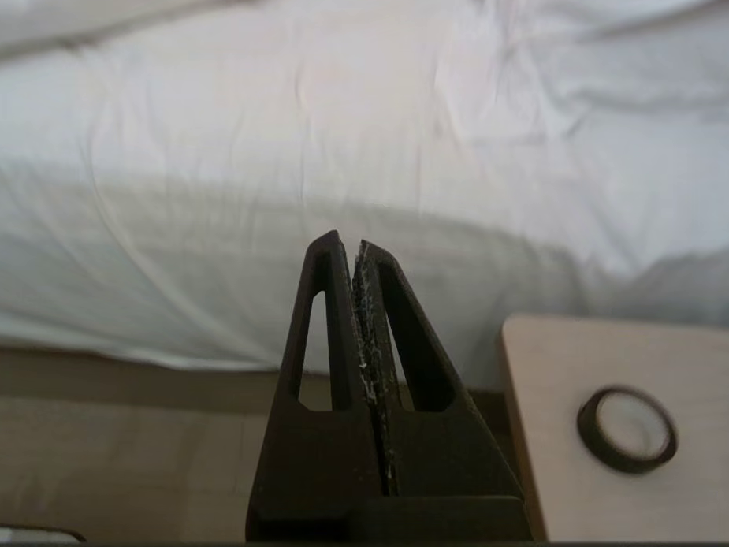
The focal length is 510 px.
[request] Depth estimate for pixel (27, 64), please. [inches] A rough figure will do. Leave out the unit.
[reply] 16
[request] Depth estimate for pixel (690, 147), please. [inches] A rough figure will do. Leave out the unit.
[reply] 18
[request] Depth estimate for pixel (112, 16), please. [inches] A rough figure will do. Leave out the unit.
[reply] 18
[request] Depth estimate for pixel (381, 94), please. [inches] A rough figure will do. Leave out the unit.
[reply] 18
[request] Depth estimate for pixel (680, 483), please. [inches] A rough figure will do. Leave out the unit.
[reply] 13
